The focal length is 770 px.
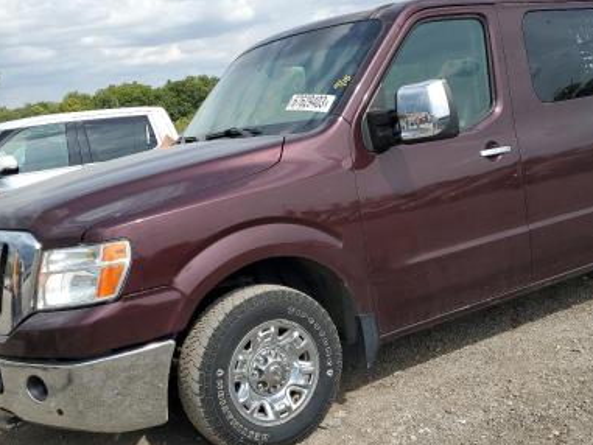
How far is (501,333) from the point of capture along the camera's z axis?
4.89m

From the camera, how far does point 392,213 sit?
3.88 meters

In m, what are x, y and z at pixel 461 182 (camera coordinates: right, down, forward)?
(0.89, -0.21, 4.09)

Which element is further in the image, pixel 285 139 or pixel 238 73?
pixel 238 73

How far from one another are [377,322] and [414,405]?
489 millimetres

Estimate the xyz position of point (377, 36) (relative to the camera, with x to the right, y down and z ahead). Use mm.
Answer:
(425, -975, 4023)

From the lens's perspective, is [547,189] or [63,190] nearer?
[63,190]

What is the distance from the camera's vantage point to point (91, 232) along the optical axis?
3257 millimetres

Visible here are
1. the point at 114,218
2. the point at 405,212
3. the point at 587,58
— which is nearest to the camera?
the point at 114,218

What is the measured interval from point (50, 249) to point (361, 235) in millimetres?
1427

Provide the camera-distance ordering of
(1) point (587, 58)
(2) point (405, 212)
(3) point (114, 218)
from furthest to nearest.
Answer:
(1) point (587, 58)
(2) point (405, 212)
(3) point (114, 218)

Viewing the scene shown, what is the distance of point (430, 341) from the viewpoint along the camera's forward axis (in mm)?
4928

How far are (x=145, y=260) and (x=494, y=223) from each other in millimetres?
1974

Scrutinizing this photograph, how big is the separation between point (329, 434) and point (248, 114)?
184cm

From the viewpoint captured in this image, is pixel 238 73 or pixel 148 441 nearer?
pixel 148 441

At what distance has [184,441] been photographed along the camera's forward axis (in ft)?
12.9

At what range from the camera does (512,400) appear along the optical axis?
3.86m

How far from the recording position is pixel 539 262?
14.6ft

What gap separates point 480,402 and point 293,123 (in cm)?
173

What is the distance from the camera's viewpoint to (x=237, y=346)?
3438 mm

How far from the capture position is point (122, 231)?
10.7 feet

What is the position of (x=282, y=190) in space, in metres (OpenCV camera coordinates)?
(-0.06, -0.15, 3.60)

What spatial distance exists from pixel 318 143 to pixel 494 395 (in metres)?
1.59
